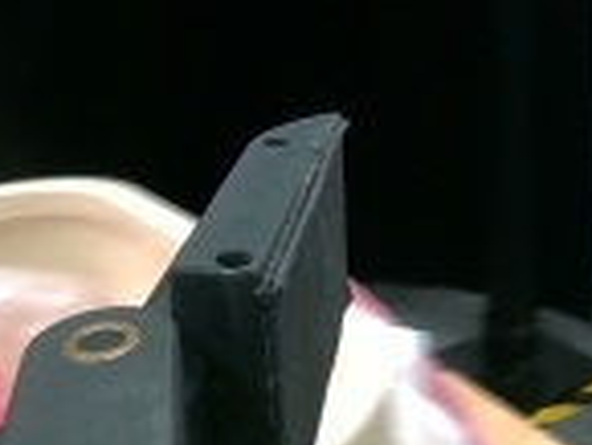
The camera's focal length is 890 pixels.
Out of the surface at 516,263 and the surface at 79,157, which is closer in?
That's the surface at 79,157.
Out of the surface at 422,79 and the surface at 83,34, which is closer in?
That's the surface at 83,34.
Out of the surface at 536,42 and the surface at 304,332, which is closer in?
That's the surface at 304,332.
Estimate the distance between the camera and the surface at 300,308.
I'd estimate 0.3ft.
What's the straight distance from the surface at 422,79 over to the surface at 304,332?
Roughly 5.3ft in a straight line.
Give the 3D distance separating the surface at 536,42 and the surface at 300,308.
It's about 5.0ft.
